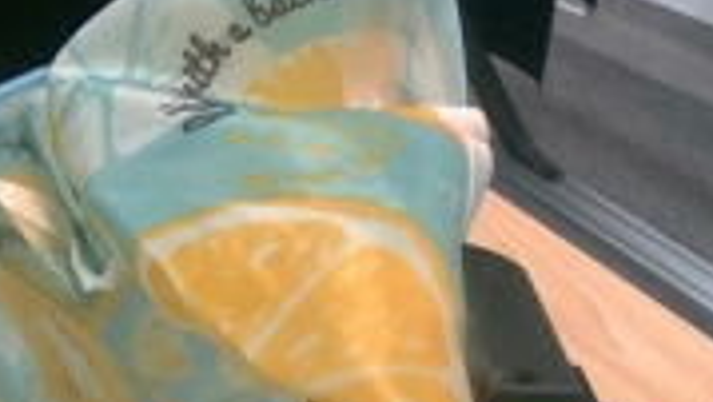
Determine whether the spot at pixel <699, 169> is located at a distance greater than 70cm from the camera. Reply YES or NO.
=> YES
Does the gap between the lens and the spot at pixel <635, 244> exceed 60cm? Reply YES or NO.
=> YES
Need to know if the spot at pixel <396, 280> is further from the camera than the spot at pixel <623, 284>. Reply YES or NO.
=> NO
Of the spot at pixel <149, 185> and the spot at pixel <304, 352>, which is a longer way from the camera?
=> The spot at pixel <149, 185>
